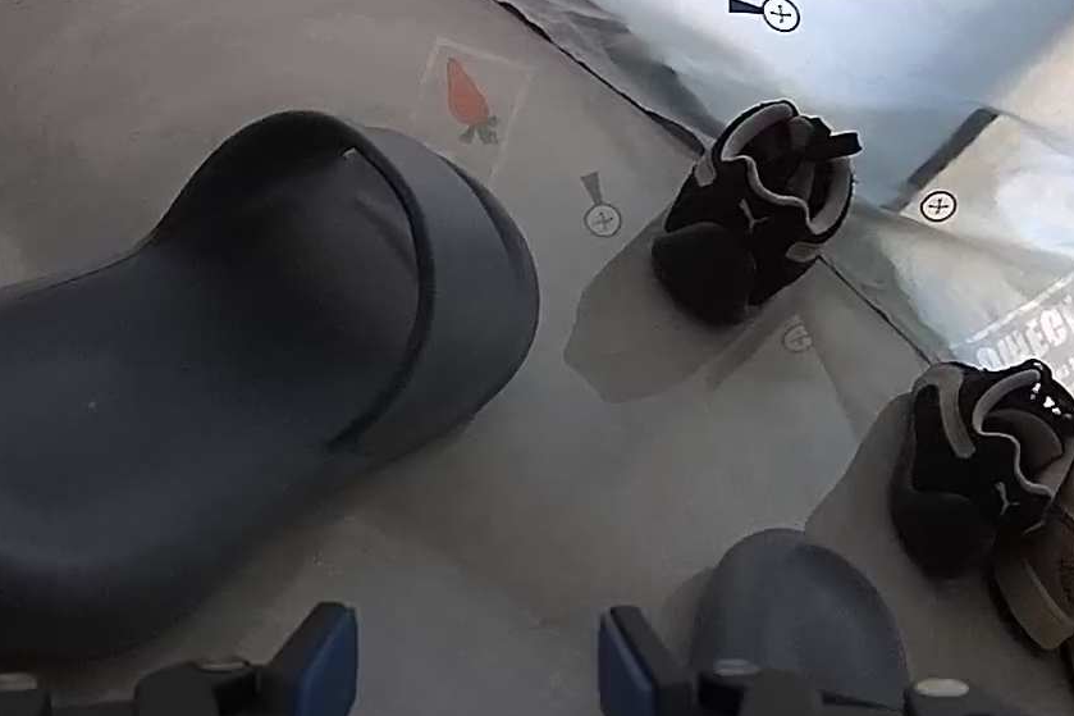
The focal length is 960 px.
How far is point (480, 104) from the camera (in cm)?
50.0
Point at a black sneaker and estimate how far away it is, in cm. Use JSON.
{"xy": [762, 203], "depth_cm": 44.1}
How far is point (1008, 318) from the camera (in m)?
0.647
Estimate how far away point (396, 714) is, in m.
0.250
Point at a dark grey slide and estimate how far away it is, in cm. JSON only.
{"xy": [65, 457], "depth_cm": 20.9}
